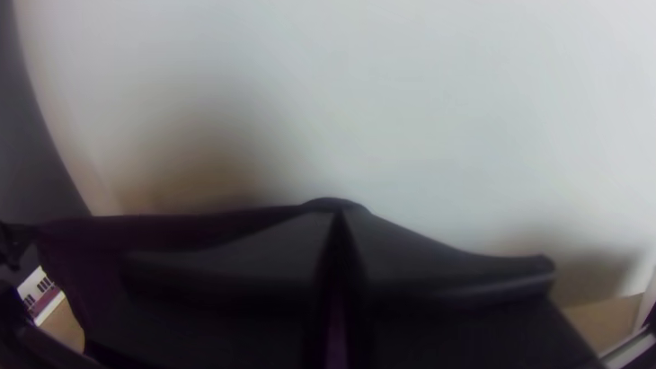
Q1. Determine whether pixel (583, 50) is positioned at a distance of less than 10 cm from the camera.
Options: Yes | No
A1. No

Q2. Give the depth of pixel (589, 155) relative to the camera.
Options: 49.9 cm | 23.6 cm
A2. 23.6 cm

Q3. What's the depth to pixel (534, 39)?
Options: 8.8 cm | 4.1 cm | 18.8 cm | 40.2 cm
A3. 18.8 cm

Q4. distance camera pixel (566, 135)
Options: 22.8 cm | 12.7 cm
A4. 22.8 cm

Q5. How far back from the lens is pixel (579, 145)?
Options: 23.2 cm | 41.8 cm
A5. 23.2 cm

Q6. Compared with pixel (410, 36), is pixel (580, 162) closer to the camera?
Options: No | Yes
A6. No

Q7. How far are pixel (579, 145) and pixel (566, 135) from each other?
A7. 2.5 cm.

